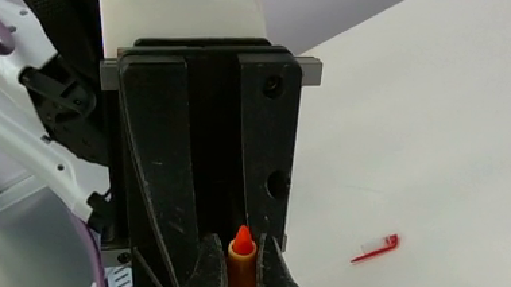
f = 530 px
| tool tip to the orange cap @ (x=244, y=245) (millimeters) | 18 |
